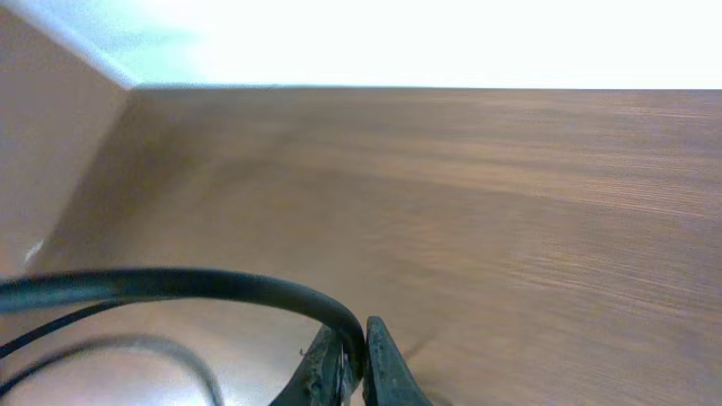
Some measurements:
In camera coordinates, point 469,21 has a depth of 40.3 centimeters.
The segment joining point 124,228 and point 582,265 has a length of 72.9 centimeters.
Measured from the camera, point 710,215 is 34.2 centimeters away.
